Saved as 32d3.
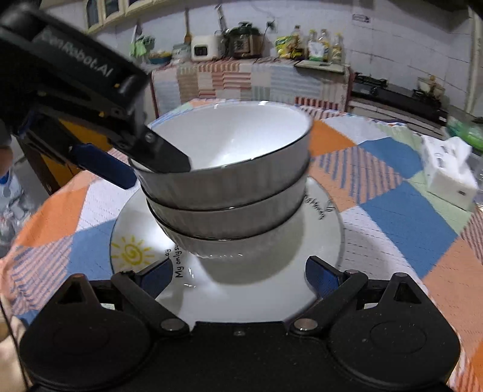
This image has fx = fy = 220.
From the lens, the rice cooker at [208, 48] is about 1.26 m away.
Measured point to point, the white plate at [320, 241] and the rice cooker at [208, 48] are 1.60 m apart.
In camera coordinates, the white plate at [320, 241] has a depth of 0.19 m.
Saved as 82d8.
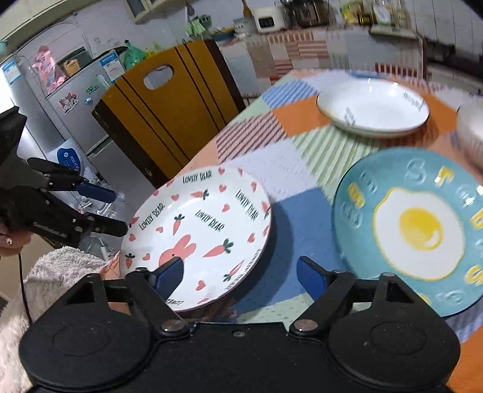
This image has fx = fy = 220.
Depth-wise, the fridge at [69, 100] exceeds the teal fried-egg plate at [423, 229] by 0.70 m.
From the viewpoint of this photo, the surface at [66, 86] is 0.83 m away.
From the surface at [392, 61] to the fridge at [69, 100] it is 1.74 m.
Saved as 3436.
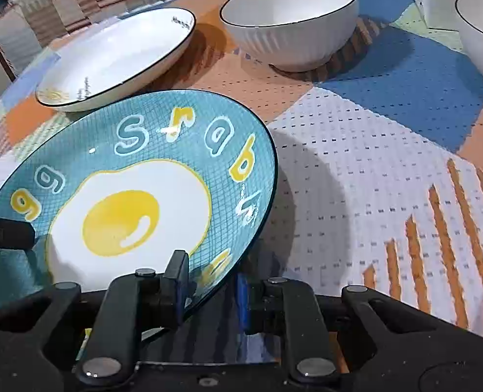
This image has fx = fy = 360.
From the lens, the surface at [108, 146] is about 0.24 m away.
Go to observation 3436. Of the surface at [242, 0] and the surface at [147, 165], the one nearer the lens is the surface at [147, 165].
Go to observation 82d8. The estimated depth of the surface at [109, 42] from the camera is 1.64 m.
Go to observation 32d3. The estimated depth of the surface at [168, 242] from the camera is 0.21 m.
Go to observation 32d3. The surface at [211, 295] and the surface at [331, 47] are 1.59 m apart.
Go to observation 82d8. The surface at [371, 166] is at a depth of 0.22 m.
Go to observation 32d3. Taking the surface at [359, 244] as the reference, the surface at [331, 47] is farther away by 0.87 m.
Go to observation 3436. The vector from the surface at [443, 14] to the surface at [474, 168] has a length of 0.18 m.
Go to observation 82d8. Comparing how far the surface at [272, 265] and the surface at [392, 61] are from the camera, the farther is the surface at [392, 61].
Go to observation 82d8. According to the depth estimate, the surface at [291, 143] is 0.36 m from the camera.
